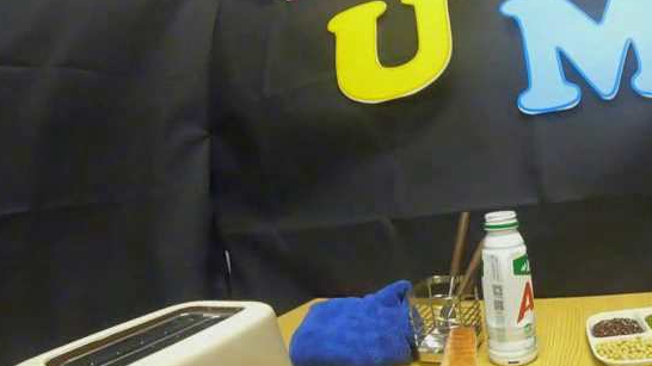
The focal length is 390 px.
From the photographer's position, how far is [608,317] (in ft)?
1.318

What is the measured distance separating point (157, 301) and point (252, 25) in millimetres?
888

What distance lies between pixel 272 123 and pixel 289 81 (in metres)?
0.124

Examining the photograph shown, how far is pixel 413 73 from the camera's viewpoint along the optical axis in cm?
75.1

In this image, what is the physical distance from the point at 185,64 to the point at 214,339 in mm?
1110

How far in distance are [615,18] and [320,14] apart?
0.672 metres

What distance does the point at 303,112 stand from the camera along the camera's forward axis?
919mm

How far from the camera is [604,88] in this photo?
51.9cm

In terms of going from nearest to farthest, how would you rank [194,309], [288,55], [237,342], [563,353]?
[237,342], [194,309], [563,353], [288,55]

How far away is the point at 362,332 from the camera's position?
1.518 feet

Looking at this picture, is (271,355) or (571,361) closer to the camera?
(271,355)

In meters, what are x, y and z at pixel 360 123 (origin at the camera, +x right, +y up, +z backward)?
(0.066, 0.144, -0.823)

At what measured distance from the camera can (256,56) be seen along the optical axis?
1.044 metres

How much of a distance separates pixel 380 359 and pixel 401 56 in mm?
652

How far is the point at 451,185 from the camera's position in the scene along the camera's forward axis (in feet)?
2.280

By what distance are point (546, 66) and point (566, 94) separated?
73 millimetres

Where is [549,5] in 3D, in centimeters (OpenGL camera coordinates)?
(36.8, 40.8, -57.9)

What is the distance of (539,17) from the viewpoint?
0.592m

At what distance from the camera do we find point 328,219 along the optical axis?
868 mm

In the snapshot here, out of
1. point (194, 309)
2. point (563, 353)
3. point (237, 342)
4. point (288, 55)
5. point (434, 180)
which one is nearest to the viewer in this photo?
point (237, 342)

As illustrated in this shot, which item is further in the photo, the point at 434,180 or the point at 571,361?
the point at 434,180

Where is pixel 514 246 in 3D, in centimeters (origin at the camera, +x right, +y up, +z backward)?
(20.2, -7.7, -38.3)

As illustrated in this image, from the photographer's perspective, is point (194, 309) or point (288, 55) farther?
point (288, 55)
